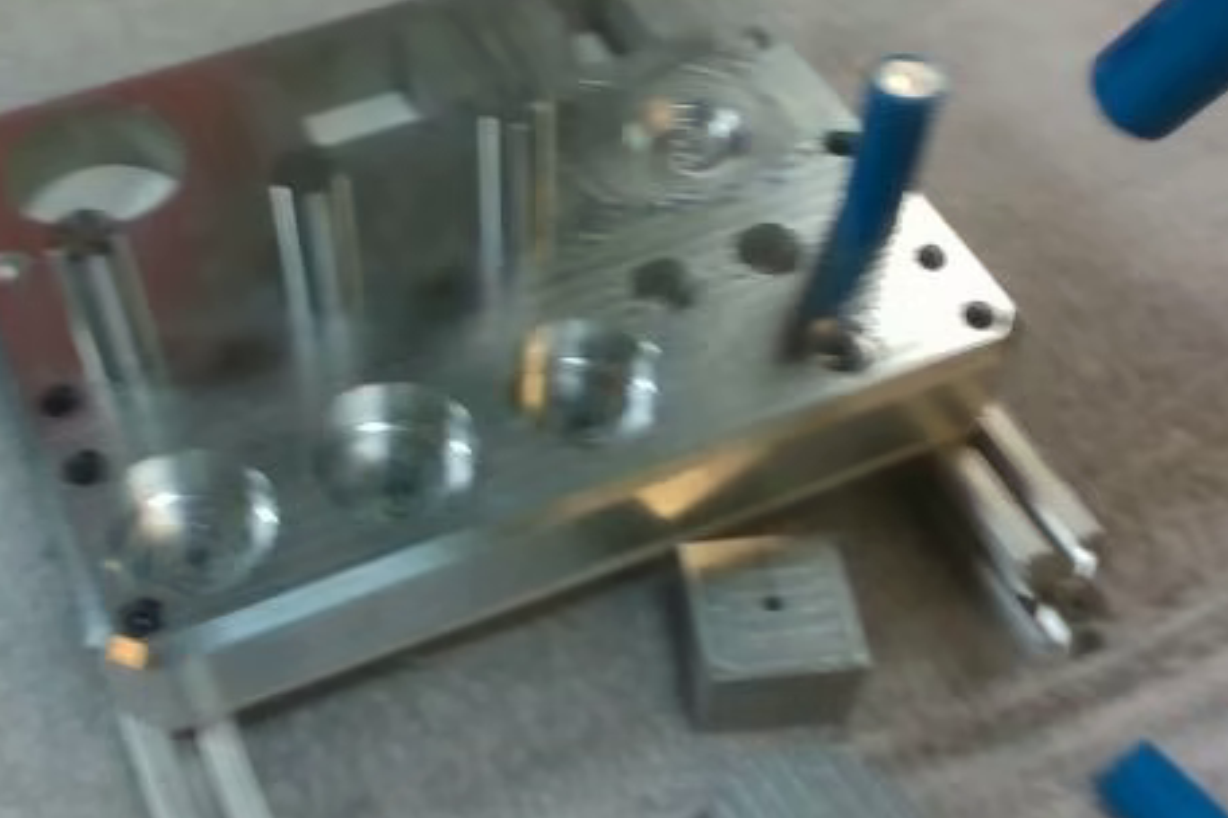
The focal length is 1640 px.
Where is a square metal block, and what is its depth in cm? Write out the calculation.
Location: (776, 649)
Opposite edges: (770, 540), (780, 725)
Apparent size = sqrt((780 - 770)**2 + (725 - 540)**2) = 185 px
Physical size ~ 4.6 cm
Depth = focal length * physical size / apparent size = 1640 * 4.6 / 185 = 40.8 cm
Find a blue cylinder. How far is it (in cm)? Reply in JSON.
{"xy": [1145, 789], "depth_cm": 39.2}
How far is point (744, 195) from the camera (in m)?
0.442
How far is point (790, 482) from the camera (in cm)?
42.1
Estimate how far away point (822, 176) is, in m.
0.446
